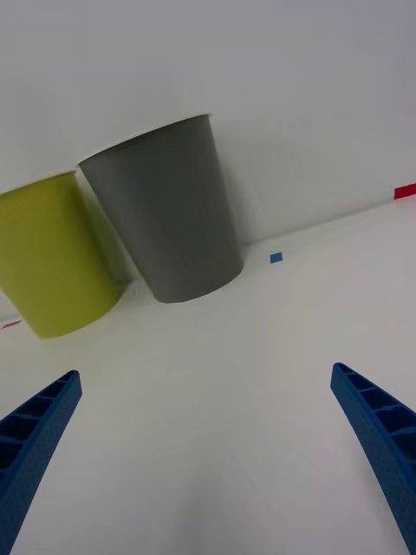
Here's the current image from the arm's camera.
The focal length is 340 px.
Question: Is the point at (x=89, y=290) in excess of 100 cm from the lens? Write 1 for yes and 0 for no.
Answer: 0

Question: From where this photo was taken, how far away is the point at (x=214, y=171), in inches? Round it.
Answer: 18 in

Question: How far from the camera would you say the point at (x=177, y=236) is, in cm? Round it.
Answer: 46 cm

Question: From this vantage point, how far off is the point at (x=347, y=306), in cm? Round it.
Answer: 34 cm

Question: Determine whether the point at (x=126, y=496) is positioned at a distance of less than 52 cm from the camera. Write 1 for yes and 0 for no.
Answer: 1

